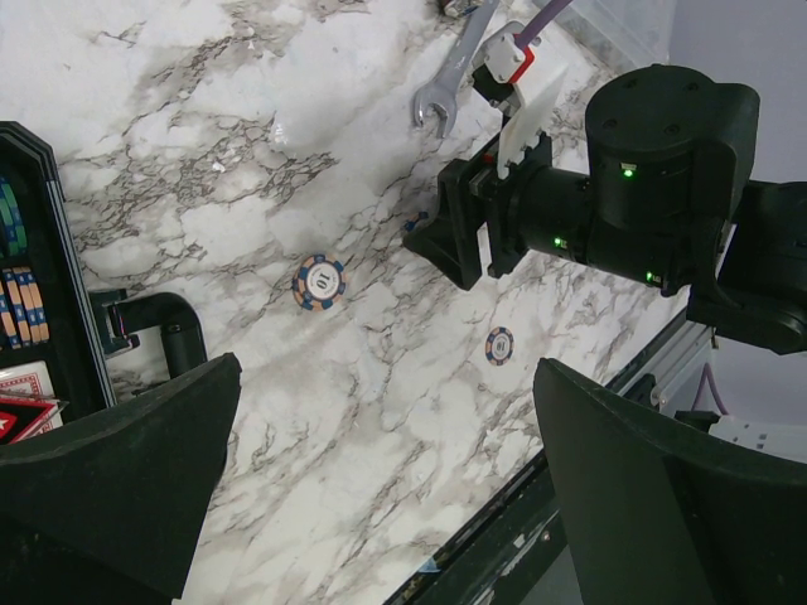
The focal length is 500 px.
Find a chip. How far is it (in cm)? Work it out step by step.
Pixel: (499, 340)
Edges: (499, 327), (499, 364)
Apparent size = 364 - 327 = 37 px
Real size ~ 4.0 cm
Depth = focal length * real size / apparent size = 500 * 4.0 / 37 = 54.1 cm
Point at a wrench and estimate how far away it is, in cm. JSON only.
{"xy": [438, 95], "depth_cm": 42.5}
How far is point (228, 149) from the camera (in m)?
0.33
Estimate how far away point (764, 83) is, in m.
0.62
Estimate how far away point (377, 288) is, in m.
0.41
